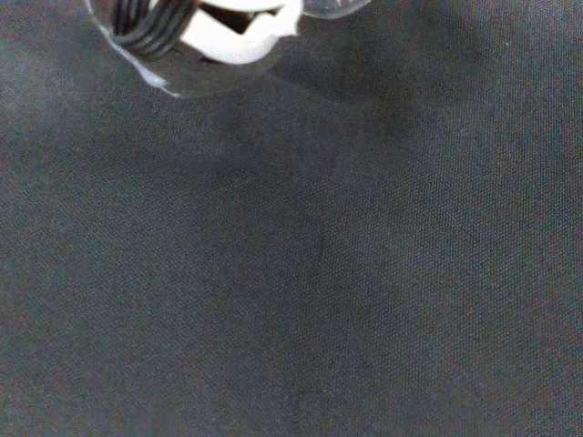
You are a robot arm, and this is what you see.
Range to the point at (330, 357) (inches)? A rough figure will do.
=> Around 5 inches.
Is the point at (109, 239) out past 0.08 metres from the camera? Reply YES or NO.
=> YES.
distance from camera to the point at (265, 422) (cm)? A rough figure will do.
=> I'd say 13 centimetres.
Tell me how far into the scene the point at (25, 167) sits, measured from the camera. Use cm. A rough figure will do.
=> Approximately 14 centimetres.
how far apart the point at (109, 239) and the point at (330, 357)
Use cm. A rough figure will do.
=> I'd say 6 centimetres.
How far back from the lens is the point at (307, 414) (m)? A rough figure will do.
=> I'd say 0.13 metres.
